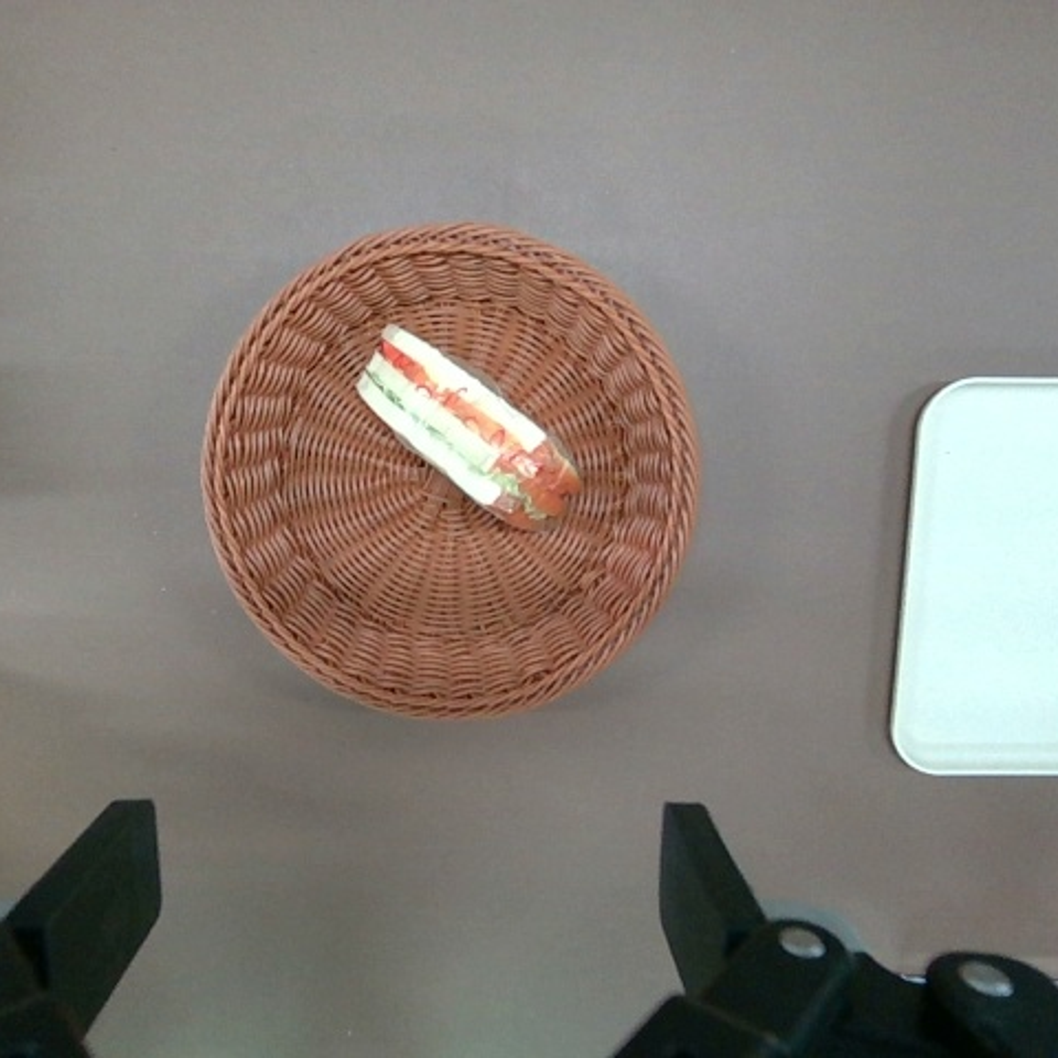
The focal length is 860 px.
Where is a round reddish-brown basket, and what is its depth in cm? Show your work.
Location: (278, 576)
Edges: (275, 297), (624, 646)
Span in the image = √((624 - 275)² + (646 - 297)²) = 494 px
True span ≈ 28.9 cm
Distance from the camera = focal length × true span / span in the image = 860 × 28.9 / 494 = 50.3 cm
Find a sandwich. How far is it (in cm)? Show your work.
Location: (461, 426)
Edges: (435, 468), (495, 392)
Span in the image = √((495 - 435)² + (468 - 392)²) = 97 px
True span ≈ 5.1 cm
Distance from the camera = focal length × true span / span in the image = 860 × 5.1 / 97 = 45.2 cm
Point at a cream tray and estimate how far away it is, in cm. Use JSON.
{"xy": [1050, 576], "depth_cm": 56.1}
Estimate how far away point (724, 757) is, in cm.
58.9
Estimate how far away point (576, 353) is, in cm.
52.7
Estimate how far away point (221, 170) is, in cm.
53.0
